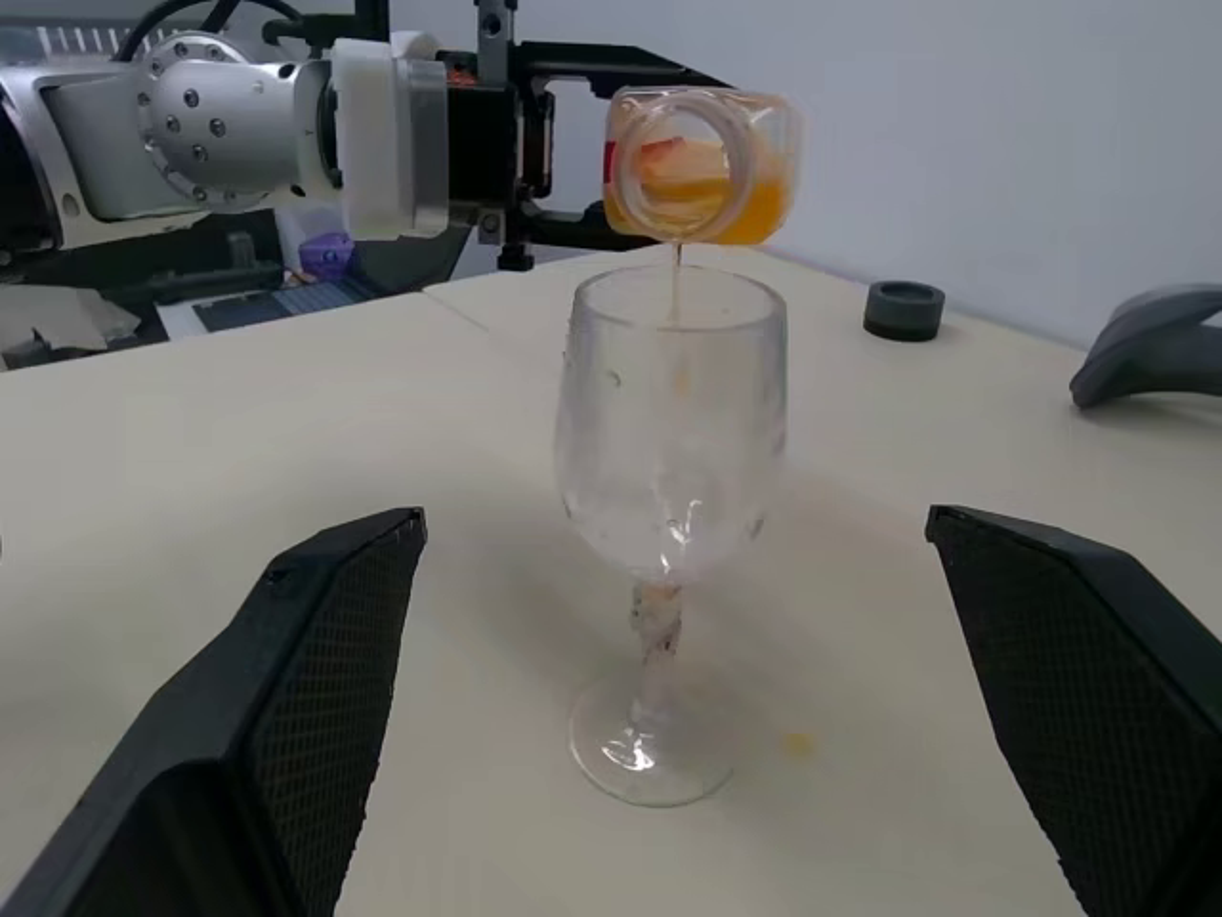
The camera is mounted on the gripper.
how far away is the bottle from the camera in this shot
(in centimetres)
approximately 21.7 cm
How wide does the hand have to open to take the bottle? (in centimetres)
approximately 4.2 cm
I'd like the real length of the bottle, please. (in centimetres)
approximately 5.9 cm
